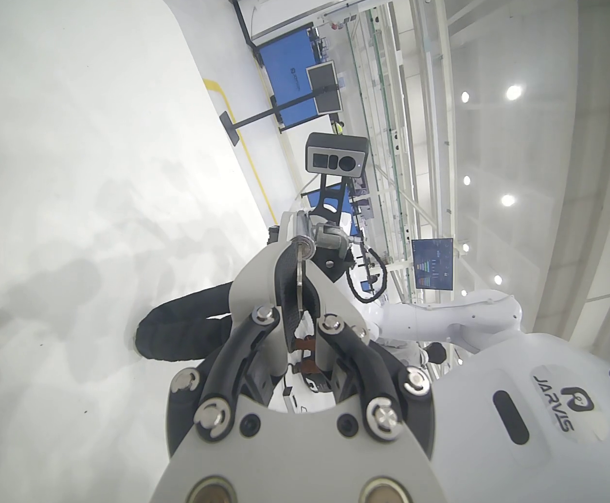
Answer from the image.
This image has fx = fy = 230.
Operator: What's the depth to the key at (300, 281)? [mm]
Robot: 121
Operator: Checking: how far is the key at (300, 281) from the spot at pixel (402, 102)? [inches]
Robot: 212.3
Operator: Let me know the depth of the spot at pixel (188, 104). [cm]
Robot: 44.5
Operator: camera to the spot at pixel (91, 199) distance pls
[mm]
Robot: 226
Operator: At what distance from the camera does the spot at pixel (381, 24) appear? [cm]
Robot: 387.9
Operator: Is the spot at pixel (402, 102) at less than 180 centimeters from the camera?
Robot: no
